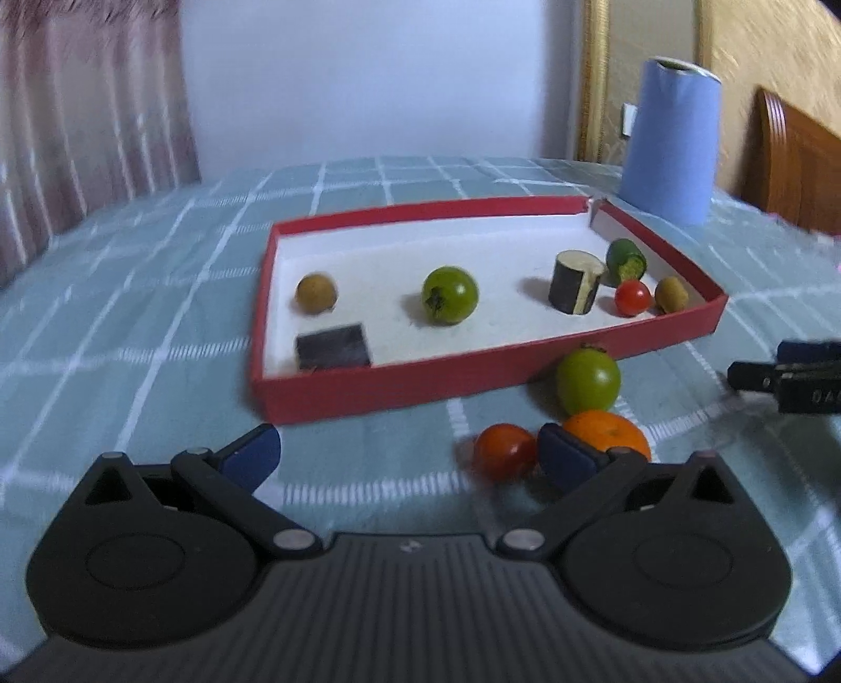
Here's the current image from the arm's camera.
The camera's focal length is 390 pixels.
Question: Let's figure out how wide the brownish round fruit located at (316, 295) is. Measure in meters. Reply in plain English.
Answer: The true width of the brownish round fruit located at (316, 295) is 0.027m.

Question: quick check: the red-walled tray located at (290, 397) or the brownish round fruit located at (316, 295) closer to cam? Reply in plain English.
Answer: Of the red-walled tray located at (290, 397) and the brownish round fruit located at (316, 295), the camera is closer to the red-walled tray.

